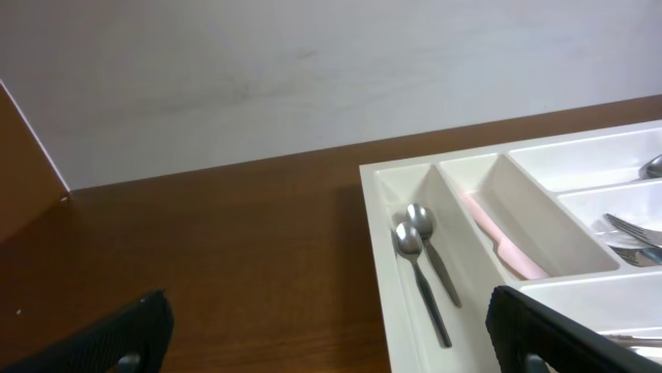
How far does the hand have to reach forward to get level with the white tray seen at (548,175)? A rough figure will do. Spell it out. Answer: thirty-one centimetres
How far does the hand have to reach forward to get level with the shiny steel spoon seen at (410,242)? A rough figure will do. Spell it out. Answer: twenty-one centimetres
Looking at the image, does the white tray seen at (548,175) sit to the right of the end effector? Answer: yes
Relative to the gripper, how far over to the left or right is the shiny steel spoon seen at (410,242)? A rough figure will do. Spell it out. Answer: eight centimetres right
